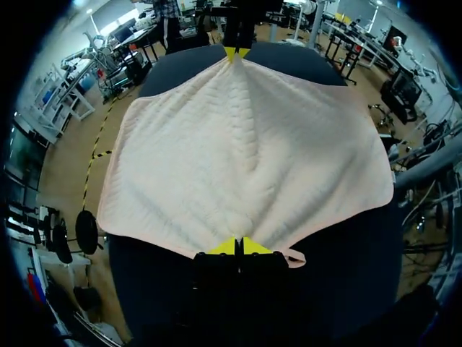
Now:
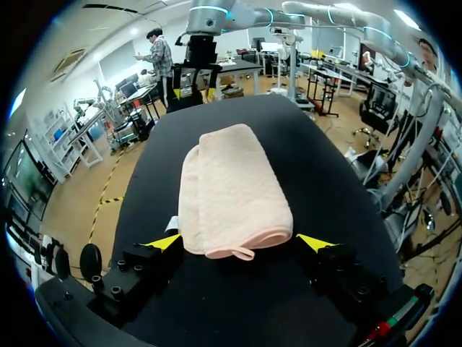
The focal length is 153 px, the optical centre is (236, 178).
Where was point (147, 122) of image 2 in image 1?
[143, 65]
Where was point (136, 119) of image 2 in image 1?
[131, 63]
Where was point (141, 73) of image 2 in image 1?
[139, 17]
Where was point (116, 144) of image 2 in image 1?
[109, 92]
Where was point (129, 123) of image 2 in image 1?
[123, 68]
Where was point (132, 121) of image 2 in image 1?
[126, 66]
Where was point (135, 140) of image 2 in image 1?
[129, 85]
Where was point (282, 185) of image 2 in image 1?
hidden
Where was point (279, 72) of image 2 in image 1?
[298, 25]
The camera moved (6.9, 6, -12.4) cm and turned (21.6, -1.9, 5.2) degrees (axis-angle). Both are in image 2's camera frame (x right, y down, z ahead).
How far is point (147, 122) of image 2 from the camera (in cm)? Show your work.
In image 1: (143, 65)
Lens distortion: too large to triangulate
Depth ≈ 204.5 cm
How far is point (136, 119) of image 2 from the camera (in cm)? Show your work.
In image 1: (131, 63)
Lens distortion: too large to triangulate
Depth ≈ 180.4 cm
